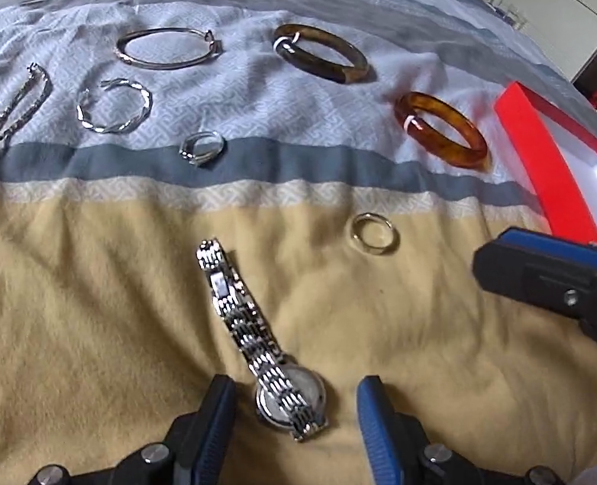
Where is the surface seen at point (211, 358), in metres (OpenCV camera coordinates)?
(-0.027, 0.035, 0.106)

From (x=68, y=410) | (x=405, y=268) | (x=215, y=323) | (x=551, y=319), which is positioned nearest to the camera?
(x=68, y=410)

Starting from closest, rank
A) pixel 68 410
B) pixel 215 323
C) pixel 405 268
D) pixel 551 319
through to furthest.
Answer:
pixel 68 410, pixel 215 323, pixel 405 268, pixel 551 319

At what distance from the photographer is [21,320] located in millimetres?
87

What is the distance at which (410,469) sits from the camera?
65mm

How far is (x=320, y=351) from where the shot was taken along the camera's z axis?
118 mm

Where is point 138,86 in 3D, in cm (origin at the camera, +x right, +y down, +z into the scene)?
(-8.5, -8.7, 17.0)

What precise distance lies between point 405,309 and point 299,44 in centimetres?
21.1

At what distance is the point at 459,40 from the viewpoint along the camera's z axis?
40.9 centimetres

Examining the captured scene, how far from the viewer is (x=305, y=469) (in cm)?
9.0

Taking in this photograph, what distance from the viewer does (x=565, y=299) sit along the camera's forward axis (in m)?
0.091

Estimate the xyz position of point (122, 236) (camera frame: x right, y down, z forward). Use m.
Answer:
(-0.063, -0.003, 0.120)

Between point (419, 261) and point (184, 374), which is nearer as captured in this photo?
point (184, 374)

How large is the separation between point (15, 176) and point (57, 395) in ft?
0.322

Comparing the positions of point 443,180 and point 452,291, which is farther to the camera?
point 443,180

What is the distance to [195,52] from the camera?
7.94 inches

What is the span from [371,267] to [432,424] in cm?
6.6

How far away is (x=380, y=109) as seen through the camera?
0.223 metres

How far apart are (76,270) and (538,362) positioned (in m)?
0.207

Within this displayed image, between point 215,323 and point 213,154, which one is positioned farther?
point 213,154

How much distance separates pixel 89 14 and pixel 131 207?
0.208m

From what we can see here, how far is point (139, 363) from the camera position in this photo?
0.309ft

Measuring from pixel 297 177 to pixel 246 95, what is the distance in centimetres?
6.3
